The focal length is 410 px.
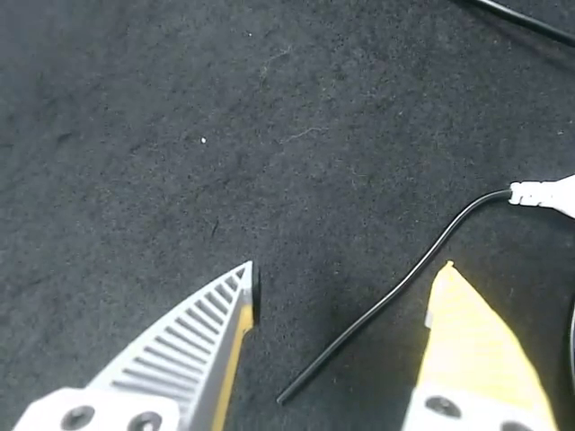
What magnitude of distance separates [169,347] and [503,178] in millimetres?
155

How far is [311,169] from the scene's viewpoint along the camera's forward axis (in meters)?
0.179

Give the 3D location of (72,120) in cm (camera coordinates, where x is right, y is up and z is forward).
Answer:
(-9.3, 4.0, 18.5)

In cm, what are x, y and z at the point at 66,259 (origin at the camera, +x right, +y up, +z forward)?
(-8.9, -2.1, 17.4)

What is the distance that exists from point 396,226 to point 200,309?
0.331ft

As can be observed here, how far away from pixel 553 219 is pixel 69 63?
0.225 meters

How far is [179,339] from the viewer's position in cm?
9.2

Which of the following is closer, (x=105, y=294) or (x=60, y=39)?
(x=105, y=294)

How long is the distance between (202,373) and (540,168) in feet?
0.547

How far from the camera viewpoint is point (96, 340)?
0.549 ft

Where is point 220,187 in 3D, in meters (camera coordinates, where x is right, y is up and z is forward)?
(-0.025, 0.010, 0.178)

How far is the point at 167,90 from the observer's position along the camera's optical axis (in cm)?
18.7

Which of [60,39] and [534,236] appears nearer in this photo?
[534,236]

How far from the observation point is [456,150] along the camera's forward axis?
179 millimetres

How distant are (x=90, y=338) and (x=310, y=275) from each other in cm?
9.4

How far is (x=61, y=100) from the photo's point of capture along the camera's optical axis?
187mm

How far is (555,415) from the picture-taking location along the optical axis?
0.158m

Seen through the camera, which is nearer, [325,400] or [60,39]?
[325,400]

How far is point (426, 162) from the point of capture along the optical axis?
0.178m

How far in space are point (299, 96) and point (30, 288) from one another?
0.142 meters

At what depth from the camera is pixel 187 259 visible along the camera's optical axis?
0.173 metres
